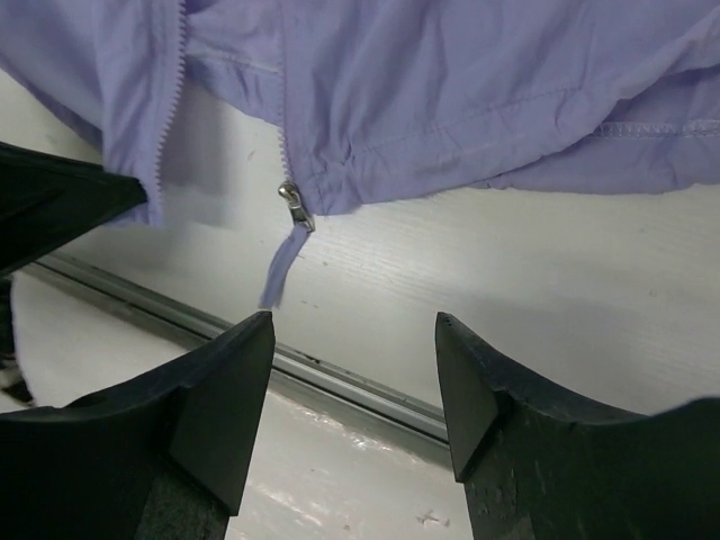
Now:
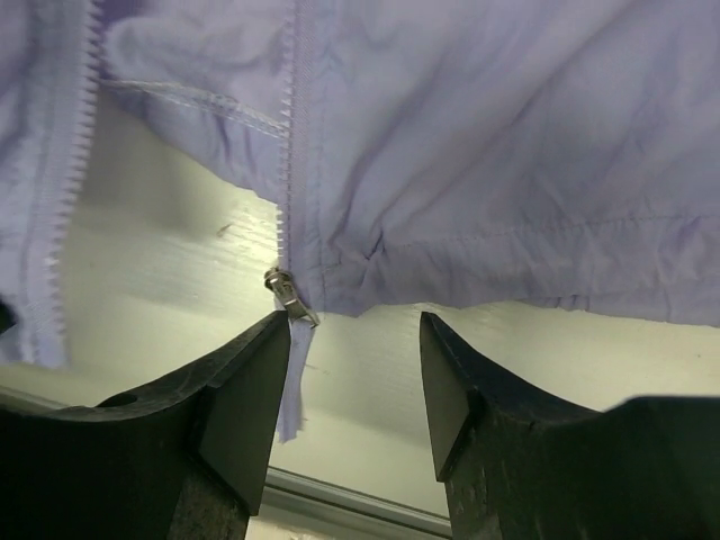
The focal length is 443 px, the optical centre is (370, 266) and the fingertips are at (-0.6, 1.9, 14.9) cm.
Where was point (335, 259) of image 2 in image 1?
[322, 168]
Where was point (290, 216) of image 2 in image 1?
[287, 136]
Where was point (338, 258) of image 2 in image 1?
[324, 166]
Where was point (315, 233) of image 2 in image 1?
[305, 148]
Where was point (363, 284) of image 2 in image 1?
[343, 186]
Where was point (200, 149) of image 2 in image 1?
[230, 93]
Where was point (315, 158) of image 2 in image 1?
[299, 90]
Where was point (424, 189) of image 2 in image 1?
[368, 101]
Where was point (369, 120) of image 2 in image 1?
[323, 55]
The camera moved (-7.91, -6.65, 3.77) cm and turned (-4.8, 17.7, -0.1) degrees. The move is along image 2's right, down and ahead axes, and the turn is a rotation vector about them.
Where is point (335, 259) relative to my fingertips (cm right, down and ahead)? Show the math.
In image 1: (322, 168)
Lens distortion: small
Without the rotation = (322, 168) rotated by (4.8, -17.7, 0.1) degrees = (171, 117)
Disparity in x = 171 - 335 = -164 px
Pixels from centre = 171 - 370 = -199 px
Depth = (focal length * move right - pixels from centre * move ahead) / disparity = (443 * (-7.91) - (-199) * 3.77) / (-164) = (-3504.13 - (-750.23)) / (-164) = -2753.9 / (-164) = 16.8 cm
Right of the camera = (x - centre x) * depth / focal length = (335 - 370) * 16.8 / 443 = -1.3 cm
Down from the camera = (y - centre y) * depth / focal length = (259 - 266) * 16.8 / 443 = -0.3 cm
From the fingertips = (right, down, depth) - fingertips = (-1.3, -0.3, 16.8) - (-0.6, 1.9, 14.9) = (-0.7, -2.2, 1.9) cm
Would the fingertips close on that exact spot? no
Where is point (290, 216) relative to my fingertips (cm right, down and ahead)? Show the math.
In image 1: (287, 136)
Lens distortion: small
Without the rotation = (287, 136) rotated by (4.8, -17.7, 0.1) degrees = (126, 76)
Disparity in x = 126 - 290 = -164 px
Pixels from centre = 126 - 370 = -244 px
Depth = (focal length * move right - pixels from centre * move ahead) / disparity = (443 * (-7.91) - (-244) * 3.77) / (-164) = (-3504.13 - (-919.88)) / (-164) = -2584.25 / (-164) = 15.8 cm
Right of the camera = (x - centre x) * depth / focal length = (290 - 370) * 15.8 / 443 = -2.9 cm
Down from the camera = (y - centre y) * depth / focal length = (216 - 266) * 15.8 / 443 = -1.8 cm
From the fingertips = (right, down, depth) - fingertips = (-2.9, -1.8, 15.8) - (-0.6, 1.9, 14.9) = (-2.3, -3.7, 0.9) cm
Would the fingertips close on that exact spot? no
